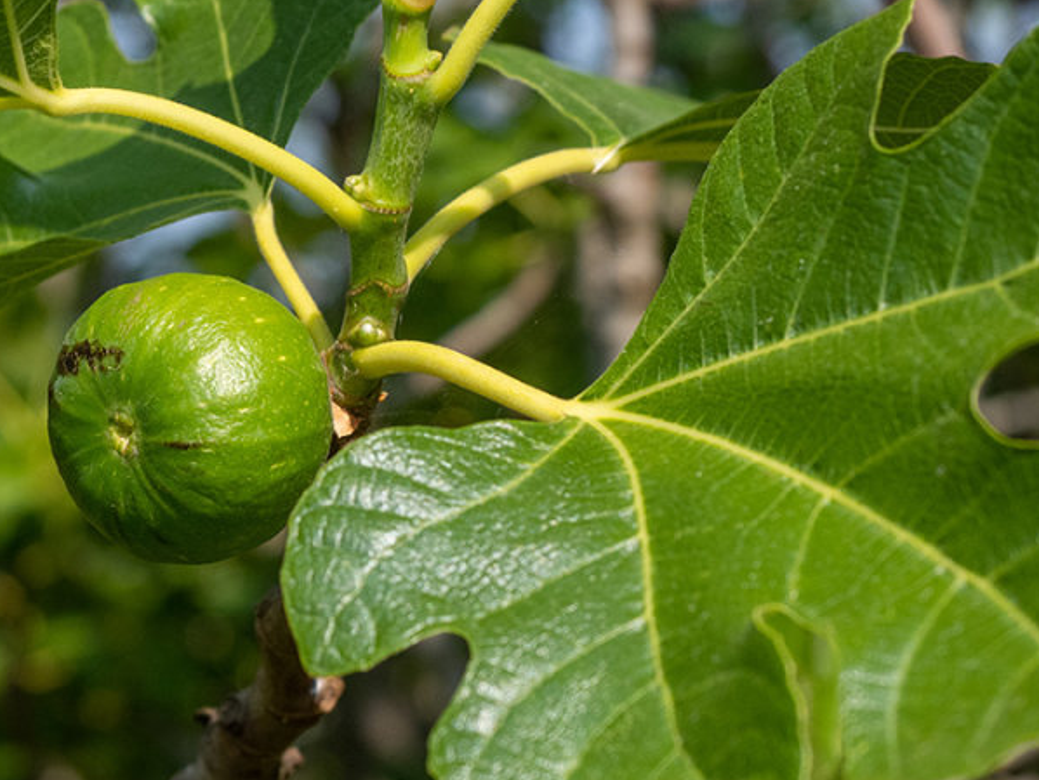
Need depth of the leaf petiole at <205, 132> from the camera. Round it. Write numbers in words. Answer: Thirty-three centimetres.
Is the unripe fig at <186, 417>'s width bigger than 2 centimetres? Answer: Yes.
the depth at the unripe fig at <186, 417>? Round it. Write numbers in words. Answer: Thirty-one centimetres.
